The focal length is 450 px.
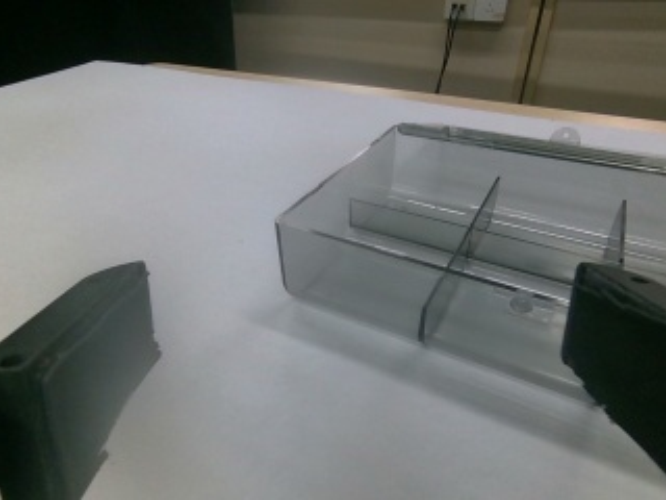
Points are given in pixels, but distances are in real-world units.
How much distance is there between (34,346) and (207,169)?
0.269m

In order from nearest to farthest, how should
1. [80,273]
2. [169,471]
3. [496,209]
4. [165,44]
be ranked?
[169,471] → [80,273] → [496,209] → [165,44]

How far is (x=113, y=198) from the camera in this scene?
0.282 m

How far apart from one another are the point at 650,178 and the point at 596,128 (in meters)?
0.180

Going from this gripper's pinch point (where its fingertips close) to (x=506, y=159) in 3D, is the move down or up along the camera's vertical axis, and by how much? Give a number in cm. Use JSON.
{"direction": "up", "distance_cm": 5.7}

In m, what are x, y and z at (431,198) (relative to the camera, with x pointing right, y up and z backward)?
(0.058, 0.030, -0.268)

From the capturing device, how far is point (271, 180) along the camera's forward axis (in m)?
0.300

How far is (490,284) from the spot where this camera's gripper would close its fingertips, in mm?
52

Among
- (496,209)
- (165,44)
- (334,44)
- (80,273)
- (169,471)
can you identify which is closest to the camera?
(169,471)

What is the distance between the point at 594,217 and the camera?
0.239m

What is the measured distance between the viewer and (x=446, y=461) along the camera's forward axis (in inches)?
5.46

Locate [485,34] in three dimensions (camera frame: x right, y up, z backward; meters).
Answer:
(0.449, 0.635, -1.344)

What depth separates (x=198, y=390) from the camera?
161mm

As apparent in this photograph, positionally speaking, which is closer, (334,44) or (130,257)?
(130,257)

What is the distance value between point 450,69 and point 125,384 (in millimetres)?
1542

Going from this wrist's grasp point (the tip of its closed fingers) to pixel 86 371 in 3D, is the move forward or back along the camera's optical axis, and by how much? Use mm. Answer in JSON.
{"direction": "back", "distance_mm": 45}

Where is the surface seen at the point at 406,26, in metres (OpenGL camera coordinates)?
(0.232, 0.706, -1.431)

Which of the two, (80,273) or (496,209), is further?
(496,209)

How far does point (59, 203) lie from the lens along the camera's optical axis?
0.915 ft

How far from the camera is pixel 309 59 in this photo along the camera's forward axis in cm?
166.4

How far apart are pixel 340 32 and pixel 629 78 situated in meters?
0.879

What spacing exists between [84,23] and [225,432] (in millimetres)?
1245

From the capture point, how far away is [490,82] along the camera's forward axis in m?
1.403

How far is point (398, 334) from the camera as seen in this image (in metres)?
0.183

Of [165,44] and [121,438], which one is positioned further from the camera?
[165,44]

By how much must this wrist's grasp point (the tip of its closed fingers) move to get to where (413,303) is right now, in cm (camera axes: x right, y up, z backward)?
(2.3, -1.0, -4.7)

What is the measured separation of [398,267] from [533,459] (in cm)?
7.1
